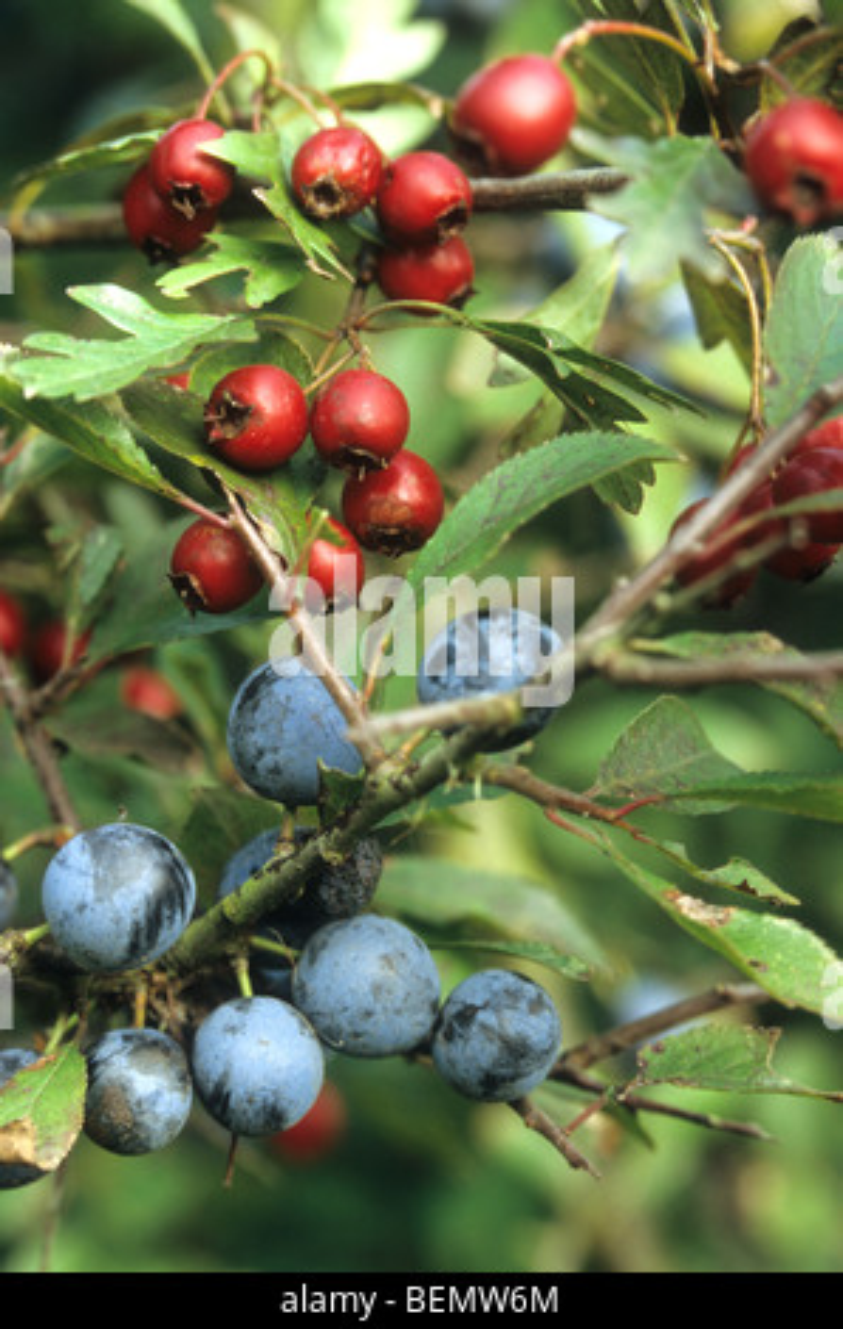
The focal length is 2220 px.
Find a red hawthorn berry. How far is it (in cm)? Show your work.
Position in the image: (513, 114)
Edges: (462, 156), (564, 74)
Apparent size = √((564 - 462)² + (156 - 74)²) = 131 px
Real size ≈ 1.1 cm
Depth = focal length · real size / apparent size = 2220 · 1.1 / 131 = 18.6 cm
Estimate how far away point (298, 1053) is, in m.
0.170
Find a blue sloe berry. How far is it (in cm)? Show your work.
Position in the image: (117, 897)
Edges: (52, 934), (182, 858)
Apparent size = √((182 - 52)² + (934 - 858)²) = 151 px
Real size ≈ 1.1 cm
Depth = focal length · real size / apparent size = 2220 · 1.1 / 151 = 16.2 cm
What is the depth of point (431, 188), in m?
0.190
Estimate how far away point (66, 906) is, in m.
0.169
